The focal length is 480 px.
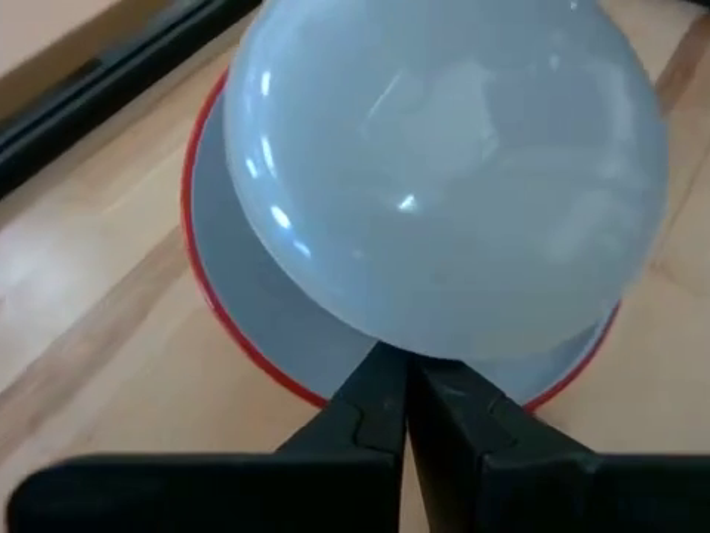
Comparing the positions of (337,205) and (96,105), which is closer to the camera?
(337,205)

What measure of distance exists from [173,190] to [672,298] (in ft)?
0.94

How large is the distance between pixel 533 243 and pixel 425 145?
2.7 centimetres

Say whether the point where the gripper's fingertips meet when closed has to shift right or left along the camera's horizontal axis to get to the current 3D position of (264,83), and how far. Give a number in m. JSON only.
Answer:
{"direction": "left", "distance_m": 0.029}

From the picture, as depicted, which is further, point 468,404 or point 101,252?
point 101,252

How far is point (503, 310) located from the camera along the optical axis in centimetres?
8.6

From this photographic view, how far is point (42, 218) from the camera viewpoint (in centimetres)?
28.4

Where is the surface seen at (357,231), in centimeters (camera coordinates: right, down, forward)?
(0.0, -0.6, 8.6)

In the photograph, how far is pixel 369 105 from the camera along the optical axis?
0.09 meters

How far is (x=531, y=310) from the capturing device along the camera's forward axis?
0.09m

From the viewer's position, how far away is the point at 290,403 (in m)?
0.23

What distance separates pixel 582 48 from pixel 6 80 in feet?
1.27

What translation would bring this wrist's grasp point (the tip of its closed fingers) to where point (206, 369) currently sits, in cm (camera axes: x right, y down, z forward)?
(-8.4, 3.0, 12.6)

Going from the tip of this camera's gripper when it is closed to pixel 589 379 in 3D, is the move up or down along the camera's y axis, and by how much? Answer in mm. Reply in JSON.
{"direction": "down", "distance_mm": 34}

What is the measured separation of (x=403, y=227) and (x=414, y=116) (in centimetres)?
2.2

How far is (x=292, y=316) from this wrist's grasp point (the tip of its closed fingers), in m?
0.03

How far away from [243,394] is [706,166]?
0.30 meters

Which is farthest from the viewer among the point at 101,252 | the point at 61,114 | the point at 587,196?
the point at 61,114

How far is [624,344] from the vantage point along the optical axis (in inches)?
9.22

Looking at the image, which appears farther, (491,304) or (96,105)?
(96,105)

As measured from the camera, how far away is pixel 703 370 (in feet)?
0.74

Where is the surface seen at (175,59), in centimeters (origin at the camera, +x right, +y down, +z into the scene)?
(-12.8, -14.8, 34.4)

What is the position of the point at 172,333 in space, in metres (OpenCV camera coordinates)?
(-0.093, 0.034, 0.245)

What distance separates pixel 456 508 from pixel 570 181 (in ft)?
0.20

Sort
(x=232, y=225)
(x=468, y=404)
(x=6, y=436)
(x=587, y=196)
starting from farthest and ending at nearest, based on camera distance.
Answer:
(x=6, y=436), (x=232, y=225), (x=587, y=196), (x=468, y=404)

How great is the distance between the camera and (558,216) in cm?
8.9

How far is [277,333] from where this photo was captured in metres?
0.12
